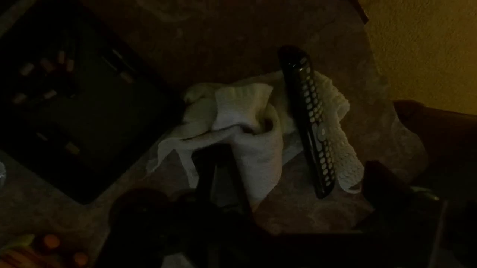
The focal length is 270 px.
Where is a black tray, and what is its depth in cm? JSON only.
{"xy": [85, 191], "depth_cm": 32.3}
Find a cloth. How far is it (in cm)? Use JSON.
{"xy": [257, 156], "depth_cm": 31.6}
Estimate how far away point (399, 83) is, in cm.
102.5
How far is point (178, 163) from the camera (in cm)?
37.1
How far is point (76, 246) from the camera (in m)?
0.38
